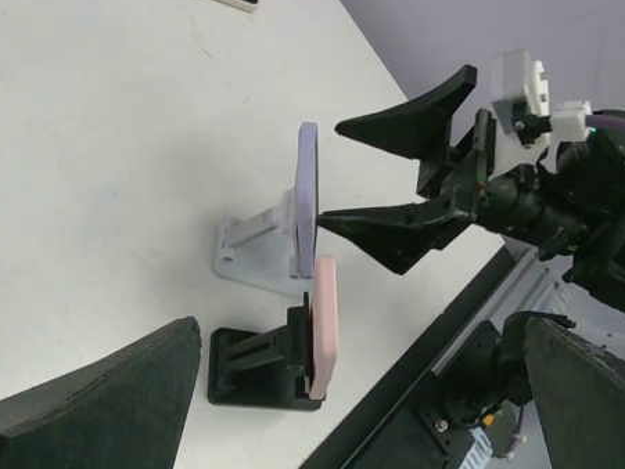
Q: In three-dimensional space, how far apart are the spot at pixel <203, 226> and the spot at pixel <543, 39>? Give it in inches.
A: ~20.4 inches
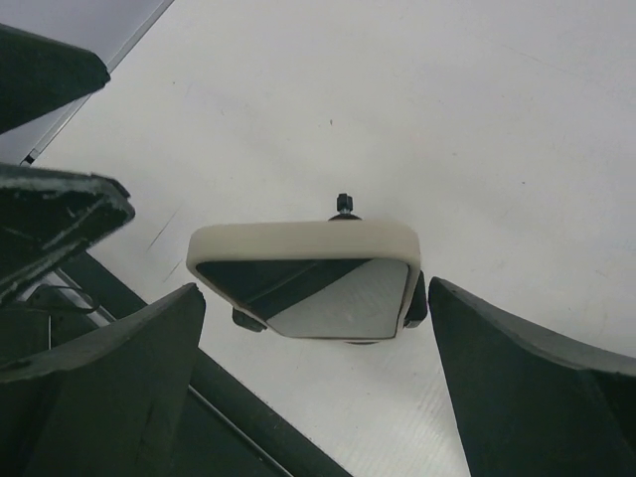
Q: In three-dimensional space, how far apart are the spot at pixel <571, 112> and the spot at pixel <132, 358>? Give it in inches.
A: ~17.7 inches
